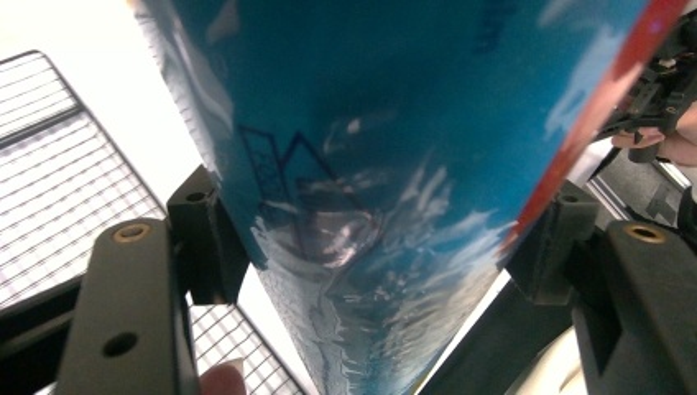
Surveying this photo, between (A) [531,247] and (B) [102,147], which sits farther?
(B) [102,147]

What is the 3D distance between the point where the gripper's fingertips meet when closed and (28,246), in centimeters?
32.0

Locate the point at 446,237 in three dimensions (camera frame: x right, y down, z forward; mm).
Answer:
(17, 7, 61)

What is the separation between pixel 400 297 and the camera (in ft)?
0.24

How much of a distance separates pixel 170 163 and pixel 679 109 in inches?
17.60

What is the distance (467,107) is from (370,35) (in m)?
0.01

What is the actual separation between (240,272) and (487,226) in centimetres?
6.2

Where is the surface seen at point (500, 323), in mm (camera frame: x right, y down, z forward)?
(173, 143, 404)

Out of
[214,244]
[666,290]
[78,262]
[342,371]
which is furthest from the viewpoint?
[78,262]

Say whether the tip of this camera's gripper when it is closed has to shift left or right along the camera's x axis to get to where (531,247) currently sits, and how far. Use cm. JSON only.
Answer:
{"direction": "right", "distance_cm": 4.1}

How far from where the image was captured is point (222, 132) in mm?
49

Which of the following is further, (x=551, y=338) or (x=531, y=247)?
(x=551, y=338)

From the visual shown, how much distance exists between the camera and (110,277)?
0.207 feet

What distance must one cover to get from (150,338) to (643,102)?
387 mm

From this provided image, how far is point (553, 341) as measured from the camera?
1.367 feet

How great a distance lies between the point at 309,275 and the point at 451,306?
3.6 centimetres

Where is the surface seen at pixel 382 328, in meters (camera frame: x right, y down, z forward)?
(0.008, 0.031, 0.084)

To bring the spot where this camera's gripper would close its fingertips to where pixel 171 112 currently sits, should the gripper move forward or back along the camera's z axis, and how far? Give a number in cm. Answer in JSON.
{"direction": "forward", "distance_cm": 24.9}

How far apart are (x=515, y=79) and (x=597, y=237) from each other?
0.06 meters

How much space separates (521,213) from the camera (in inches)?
2.51

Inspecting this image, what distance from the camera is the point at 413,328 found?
8.7cm

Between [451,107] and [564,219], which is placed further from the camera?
[564,219]

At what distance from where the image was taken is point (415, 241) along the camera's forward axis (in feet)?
0.20

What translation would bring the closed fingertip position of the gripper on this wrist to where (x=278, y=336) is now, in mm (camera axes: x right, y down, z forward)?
(-68, 129, 212)

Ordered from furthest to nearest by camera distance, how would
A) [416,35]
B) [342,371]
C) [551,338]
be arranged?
1. [551,338]
2. [342,371]
3. [416,35]

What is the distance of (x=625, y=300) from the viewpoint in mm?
62

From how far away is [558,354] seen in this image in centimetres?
39.8
